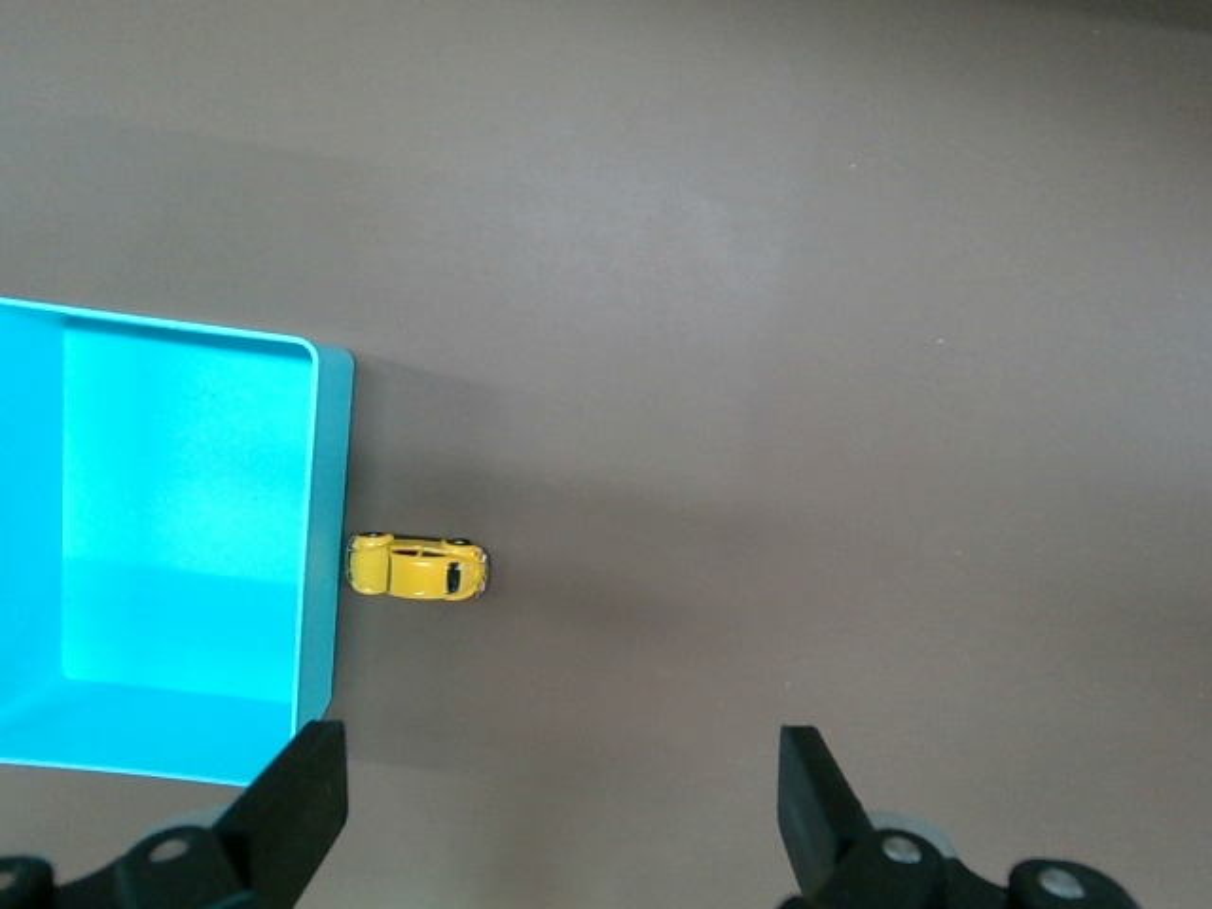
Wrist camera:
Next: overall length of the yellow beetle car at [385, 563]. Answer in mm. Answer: 108
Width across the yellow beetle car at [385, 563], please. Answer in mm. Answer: 45
